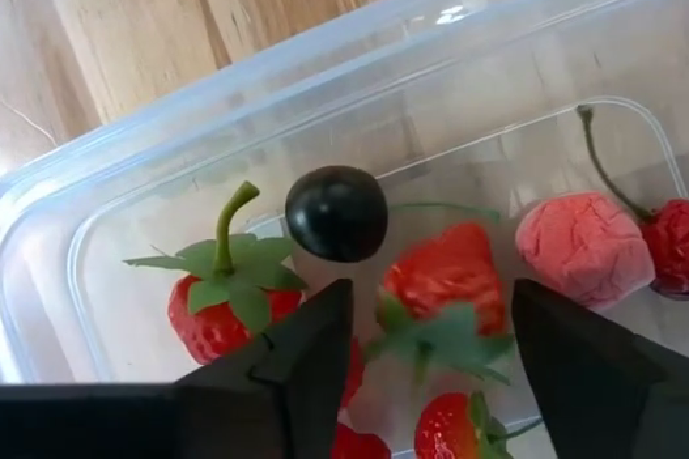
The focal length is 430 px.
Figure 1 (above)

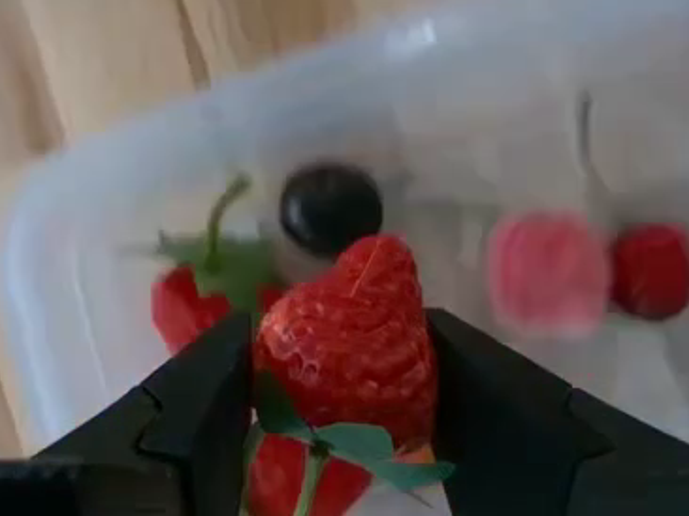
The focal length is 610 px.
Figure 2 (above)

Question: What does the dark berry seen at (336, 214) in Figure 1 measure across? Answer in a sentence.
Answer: The physical width of the dark berry seen at (336, 214) in Figure 1 comes out to 1.0 inches.

